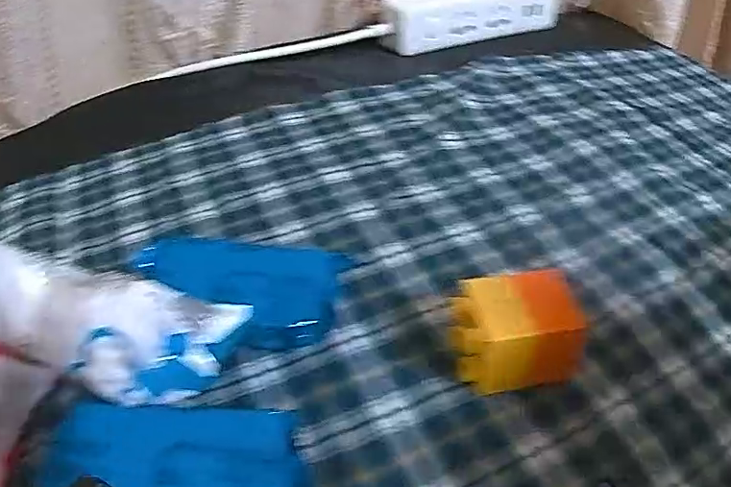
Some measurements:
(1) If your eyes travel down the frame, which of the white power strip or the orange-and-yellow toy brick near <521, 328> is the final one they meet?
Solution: the orange-and-yellow toy brick
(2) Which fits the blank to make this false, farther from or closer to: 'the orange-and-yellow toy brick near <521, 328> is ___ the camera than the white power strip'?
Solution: farther from
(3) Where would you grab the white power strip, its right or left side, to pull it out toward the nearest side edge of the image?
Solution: right
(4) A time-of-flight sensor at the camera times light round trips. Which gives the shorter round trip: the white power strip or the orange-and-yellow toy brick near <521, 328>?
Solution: the orange-and-yellow toy brick
